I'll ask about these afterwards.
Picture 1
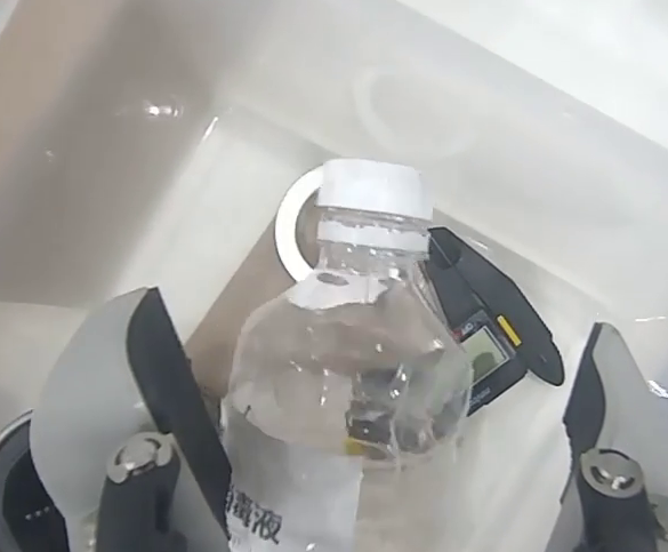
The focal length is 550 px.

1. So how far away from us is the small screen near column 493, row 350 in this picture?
The camera is 186 mm from the small screen near column 493, row 350.
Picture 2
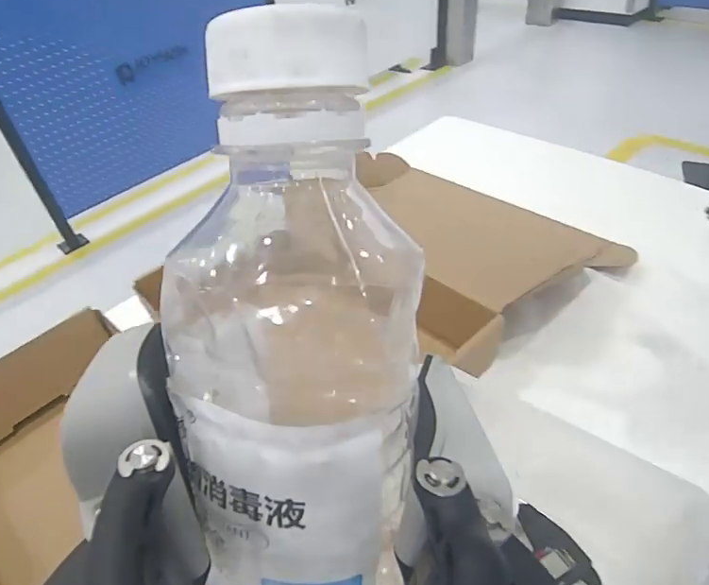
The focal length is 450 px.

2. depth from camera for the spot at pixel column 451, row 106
Approximately 2909 mm.
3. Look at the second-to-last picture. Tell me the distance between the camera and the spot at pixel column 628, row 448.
It's about 91 mm away.
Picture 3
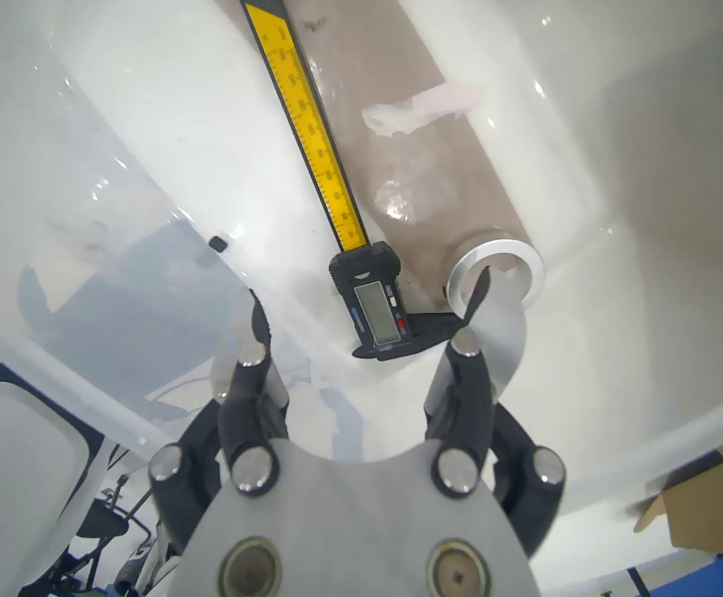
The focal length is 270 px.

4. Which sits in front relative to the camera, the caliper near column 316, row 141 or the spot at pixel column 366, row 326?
the caliper near column 316, row 141
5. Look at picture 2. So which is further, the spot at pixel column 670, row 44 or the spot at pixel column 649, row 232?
The spot at pixel column 670, row 44, I'd say.
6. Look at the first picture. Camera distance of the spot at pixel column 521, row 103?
That's 115 mm.
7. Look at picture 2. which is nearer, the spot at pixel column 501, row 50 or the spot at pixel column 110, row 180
Pretty sure it's the spot at pixel column 110, row 180.
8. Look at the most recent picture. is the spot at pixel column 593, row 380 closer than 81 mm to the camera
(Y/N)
N.
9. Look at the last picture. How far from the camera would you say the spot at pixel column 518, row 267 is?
Approximately 144 mm.
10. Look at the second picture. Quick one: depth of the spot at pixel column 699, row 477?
That's 363 mm.
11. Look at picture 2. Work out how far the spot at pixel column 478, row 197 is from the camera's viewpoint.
679 mm, roughly.
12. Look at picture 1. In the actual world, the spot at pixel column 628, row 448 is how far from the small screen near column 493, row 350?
About 95 mm.
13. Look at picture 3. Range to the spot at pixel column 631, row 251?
Roughly 141 mm from the viewpoint.
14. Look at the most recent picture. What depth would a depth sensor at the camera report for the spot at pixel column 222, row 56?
About 111 mm from the camera.
